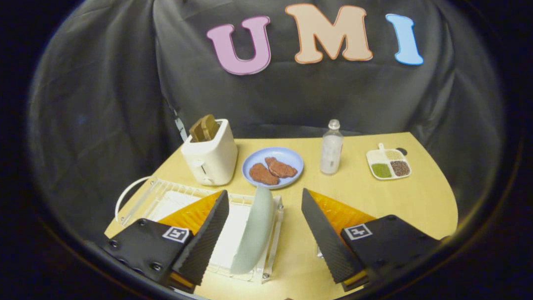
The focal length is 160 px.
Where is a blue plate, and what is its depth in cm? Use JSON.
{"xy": [286, 155], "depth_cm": 58.5}
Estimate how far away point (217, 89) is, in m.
0.802
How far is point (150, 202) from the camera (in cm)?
39.4
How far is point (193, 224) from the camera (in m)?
0.079
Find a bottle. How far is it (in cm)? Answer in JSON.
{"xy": [332, 138], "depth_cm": 42.1}
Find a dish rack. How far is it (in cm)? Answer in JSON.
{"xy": [171, 195], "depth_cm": 43.1}
